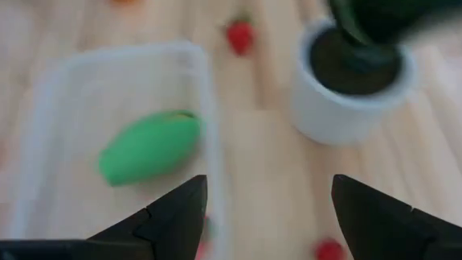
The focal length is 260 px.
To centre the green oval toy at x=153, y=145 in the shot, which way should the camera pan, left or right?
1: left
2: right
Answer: 1
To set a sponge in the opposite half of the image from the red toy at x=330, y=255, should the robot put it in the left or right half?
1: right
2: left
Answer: 2
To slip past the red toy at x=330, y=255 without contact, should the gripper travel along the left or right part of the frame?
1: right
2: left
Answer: 2
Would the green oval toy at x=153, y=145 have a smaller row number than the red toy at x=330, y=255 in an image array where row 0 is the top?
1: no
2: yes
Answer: 2
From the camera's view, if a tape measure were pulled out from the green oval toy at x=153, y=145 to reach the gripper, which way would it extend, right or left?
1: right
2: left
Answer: 1
